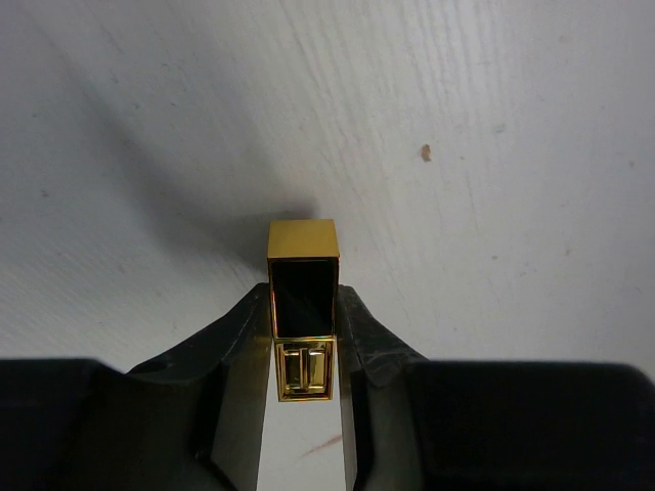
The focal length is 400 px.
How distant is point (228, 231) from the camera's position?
147mm

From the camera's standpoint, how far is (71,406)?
0.122 feet

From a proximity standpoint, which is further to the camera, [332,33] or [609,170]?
[609,170]

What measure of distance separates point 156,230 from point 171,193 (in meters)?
0.016

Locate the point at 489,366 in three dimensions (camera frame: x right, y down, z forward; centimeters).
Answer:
(1.4, 1.0, 3.4)

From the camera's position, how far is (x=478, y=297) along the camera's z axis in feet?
0.666

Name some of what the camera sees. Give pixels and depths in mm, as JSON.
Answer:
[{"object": "black-and-gold square tube", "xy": [303, 296], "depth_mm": 138}]

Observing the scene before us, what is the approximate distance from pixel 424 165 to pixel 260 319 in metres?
0.084

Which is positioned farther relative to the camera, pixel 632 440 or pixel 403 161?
pixel 403 161

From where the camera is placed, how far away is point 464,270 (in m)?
0.189

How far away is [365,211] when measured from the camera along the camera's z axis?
0.514 feet

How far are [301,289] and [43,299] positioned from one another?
0.311ft

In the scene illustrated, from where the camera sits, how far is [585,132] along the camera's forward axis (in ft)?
0.527

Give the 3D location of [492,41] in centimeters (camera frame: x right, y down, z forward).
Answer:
(5.7, -6.8, 13.1)

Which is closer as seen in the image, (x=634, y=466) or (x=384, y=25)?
(x=634, y=466)

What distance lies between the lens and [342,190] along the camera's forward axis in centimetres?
14.9

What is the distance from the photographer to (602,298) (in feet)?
0.757

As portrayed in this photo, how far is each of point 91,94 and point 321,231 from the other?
0.261 ft
